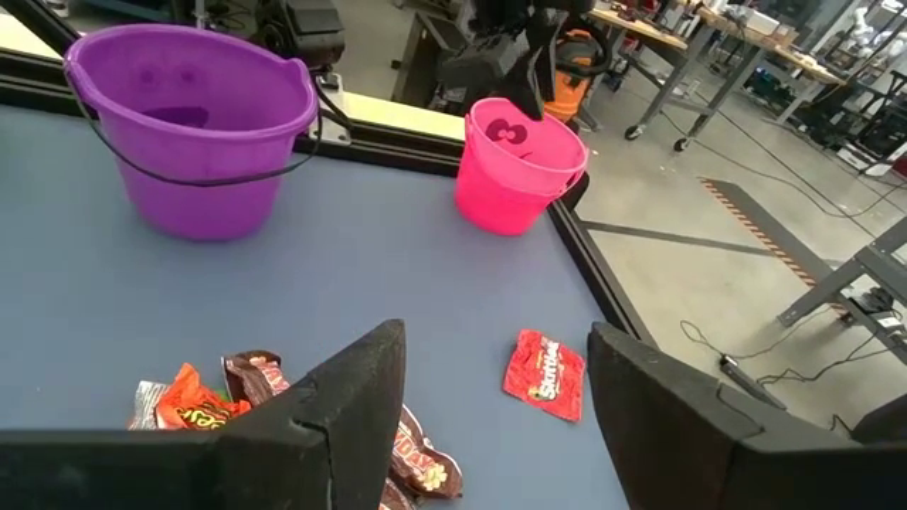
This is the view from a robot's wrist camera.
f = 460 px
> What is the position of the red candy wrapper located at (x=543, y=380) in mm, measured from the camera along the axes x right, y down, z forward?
(79, 111, 418)
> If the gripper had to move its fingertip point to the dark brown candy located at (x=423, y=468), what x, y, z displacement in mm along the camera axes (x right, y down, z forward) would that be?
(-33, 123, 199)
